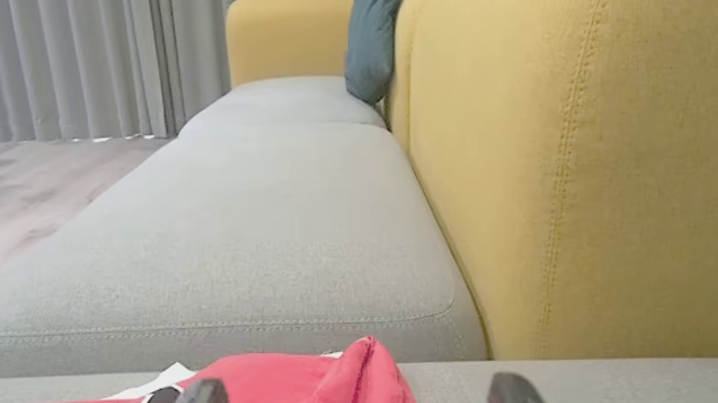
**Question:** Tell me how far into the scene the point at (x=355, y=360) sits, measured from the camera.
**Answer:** 16.4 inches

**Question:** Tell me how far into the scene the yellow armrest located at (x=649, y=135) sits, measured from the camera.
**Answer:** 20.5 inches

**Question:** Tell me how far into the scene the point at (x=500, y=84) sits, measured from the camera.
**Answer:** 26.7 inches

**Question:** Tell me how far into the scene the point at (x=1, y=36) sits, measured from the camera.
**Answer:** 146.6 inches

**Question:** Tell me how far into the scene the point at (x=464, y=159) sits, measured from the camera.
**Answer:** 33.7 inches

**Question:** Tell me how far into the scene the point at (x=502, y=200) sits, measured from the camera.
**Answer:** 25.4 inches

